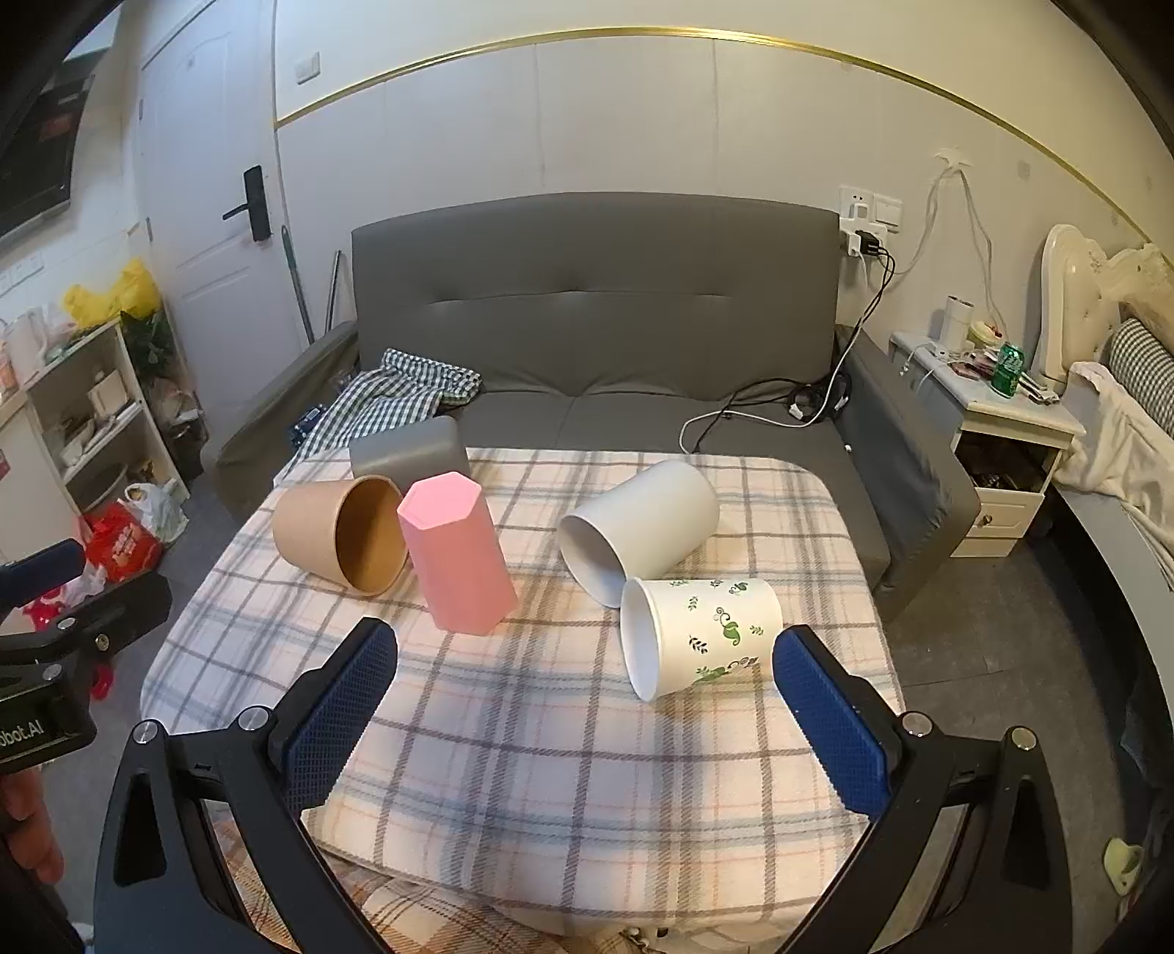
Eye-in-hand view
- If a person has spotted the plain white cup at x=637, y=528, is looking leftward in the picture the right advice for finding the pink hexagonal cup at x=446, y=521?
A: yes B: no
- A
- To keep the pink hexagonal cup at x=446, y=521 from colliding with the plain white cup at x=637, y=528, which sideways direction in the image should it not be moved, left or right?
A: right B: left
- A
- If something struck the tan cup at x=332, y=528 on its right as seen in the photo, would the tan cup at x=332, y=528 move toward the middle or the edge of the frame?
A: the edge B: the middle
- A
